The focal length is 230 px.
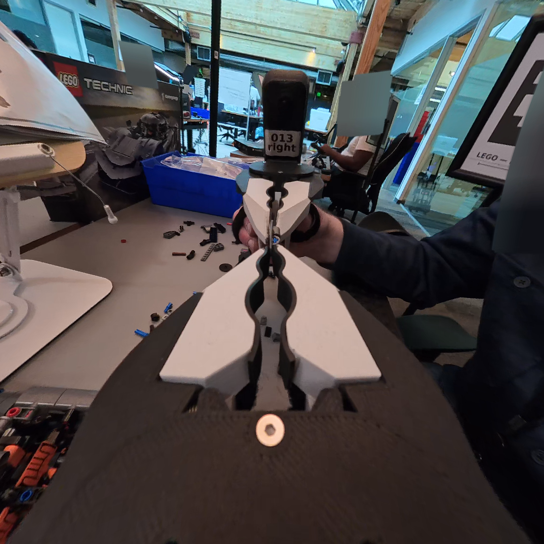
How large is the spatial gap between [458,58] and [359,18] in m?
2.324

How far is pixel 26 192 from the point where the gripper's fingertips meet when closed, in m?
0.925

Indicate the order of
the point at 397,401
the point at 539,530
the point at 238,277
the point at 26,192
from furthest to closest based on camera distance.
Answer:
the point at 26,192
the point at 539,530
the point at 238,277
the point at 397,401

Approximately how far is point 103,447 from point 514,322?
1.291ft

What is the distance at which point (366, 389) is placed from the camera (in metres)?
0.061

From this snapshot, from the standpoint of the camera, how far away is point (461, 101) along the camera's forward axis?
11.444ft

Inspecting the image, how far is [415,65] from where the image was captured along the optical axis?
184.69 inches

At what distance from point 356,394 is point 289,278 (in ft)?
0.177

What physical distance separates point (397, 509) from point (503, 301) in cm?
36.5

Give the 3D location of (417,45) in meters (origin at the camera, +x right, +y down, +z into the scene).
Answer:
(2.775, -4.335, 4.362)

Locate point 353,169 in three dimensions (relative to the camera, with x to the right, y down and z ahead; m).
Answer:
(0.629, -0.791, 1.762)

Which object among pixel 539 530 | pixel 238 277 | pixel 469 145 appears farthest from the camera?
pixel 469 145

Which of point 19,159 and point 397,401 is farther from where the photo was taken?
point 19,159

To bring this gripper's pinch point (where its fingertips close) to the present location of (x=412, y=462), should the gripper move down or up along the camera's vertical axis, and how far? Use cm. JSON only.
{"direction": "down", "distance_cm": 5.3}

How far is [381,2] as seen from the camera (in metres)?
2.744

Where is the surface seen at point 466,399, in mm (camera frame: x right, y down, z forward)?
(287, 189, 338)

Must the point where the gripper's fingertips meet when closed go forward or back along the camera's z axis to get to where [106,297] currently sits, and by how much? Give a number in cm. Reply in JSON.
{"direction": "forward", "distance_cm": 16.5}

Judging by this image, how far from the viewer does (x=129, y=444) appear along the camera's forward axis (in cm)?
4.7

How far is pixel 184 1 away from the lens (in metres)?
4.923

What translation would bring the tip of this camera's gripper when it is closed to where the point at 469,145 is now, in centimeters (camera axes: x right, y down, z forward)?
(51.3, -31.4, 44.1)

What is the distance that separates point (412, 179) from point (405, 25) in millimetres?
3876

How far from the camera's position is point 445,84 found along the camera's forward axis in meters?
3.964

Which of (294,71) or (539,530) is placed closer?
(294,71)

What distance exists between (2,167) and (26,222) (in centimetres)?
32.1

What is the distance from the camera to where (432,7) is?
4.039 meters

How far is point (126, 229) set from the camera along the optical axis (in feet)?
1.542

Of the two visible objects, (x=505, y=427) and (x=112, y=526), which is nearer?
(x=112, y=526)
